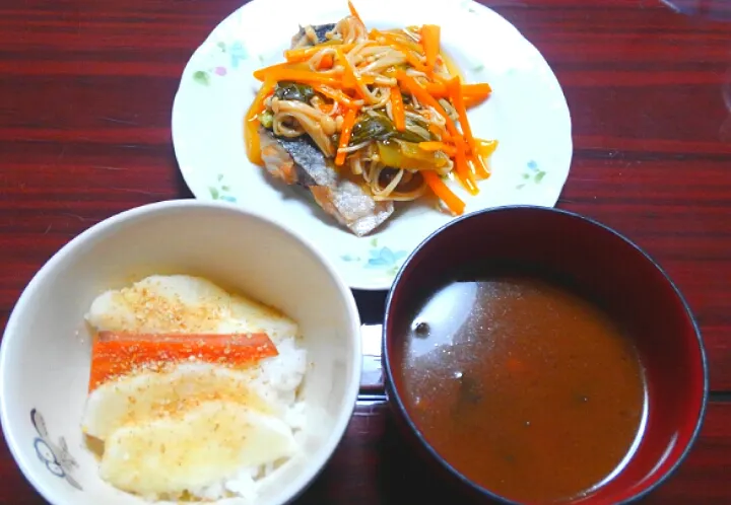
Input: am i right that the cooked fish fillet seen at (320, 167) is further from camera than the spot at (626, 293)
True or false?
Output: True
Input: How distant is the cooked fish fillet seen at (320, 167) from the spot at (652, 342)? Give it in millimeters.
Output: 185 millimeters
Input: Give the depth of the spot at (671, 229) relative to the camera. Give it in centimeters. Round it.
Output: 44 centimeters
